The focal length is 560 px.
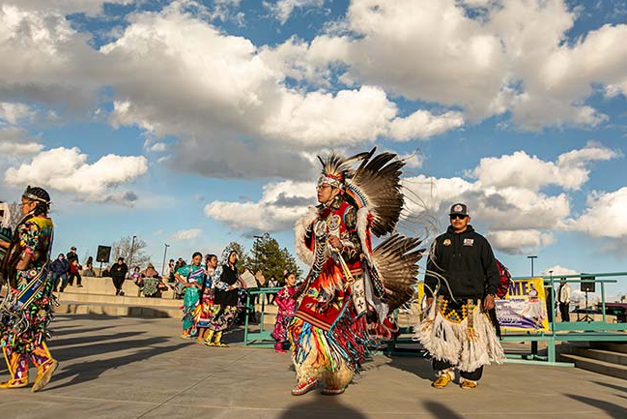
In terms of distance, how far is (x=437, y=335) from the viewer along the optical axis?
242 inches

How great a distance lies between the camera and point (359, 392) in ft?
17.7

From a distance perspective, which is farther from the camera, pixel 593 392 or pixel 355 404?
pixel 593 392

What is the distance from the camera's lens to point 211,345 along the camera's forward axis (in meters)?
10.0

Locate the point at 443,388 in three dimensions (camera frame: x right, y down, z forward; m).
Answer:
(1.38, 1.88, 5.94)

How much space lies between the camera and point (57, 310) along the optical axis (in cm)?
1808

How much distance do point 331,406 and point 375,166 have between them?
2.60m

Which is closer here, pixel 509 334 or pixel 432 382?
pixel 432 382

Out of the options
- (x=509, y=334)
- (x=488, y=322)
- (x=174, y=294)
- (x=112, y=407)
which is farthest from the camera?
(x=174, y=294)

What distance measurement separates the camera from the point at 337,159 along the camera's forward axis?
18.9 feet

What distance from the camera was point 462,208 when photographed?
6508mm

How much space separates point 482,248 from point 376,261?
1.35 meters

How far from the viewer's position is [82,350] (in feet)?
25.4

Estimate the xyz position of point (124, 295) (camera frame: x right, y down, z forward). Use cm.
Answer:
(-780, 353, 2331)

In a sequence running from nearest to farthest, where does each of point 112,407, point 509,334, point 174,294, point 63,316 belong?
point 112,407
point 509,334
point 63,316
point 174,294

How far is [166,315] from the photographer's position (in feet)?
65.6

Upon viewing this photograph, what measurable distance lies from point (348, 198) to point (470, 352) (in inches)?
81.8

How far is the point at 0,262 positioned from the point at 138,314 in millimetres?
14166

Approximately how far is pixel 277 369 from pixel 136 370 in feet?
5.75

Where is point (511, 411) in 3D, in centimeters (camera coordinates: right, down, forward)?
(162, 165, 459)

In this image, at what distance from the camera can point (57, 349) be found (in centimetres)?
771

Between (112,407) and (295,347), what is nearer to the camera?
(112,407)

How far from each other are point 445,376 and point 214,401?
8.93 ft
